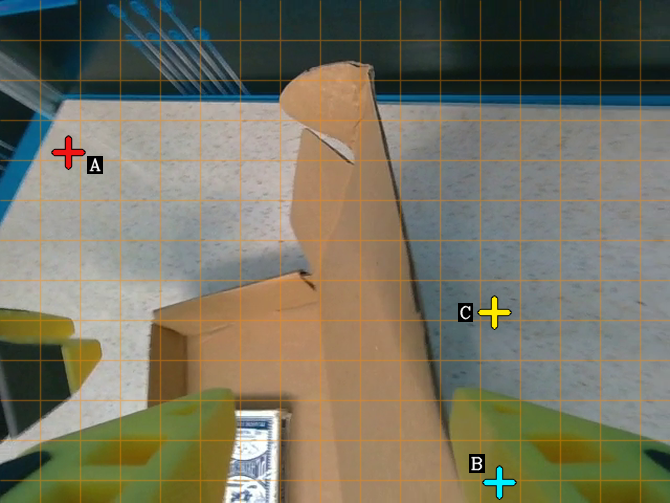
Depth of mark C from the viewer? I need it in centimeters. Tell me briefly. Mark C sits about 32.3 cm away.
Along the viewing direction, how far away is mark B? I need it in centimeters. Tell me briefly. I'd estimate 6.8 cm.
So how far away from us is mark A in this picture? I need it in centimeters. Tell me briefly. I'd say 61.5 cm.
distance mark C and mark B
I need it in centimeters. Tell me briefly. Straight line: 27.4 cm.
